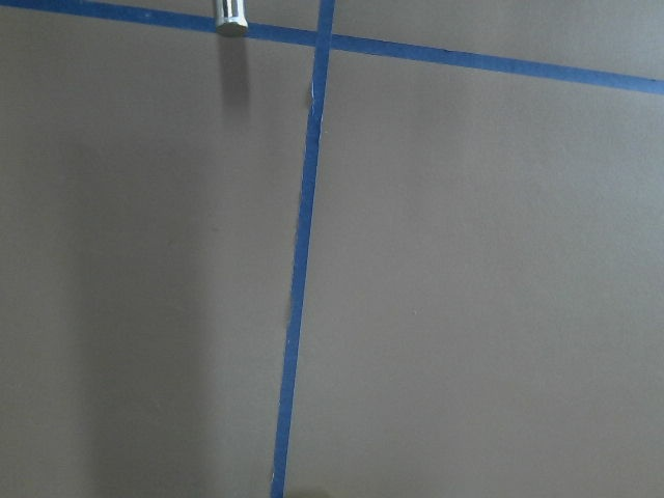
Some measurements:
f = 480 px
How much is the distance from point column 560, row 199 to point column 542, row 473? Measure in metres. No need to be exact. 0.22 m
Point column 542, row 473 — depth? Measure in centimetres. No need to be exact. 39 cm
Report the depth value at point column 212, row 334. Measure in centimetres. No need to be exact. 35 cm
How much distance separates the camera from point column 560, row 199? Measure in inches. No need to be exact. 14 in
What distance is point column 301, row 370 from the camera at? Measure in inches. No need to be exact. 14 in
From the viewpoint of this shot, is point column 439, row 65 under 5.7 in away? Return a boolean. false
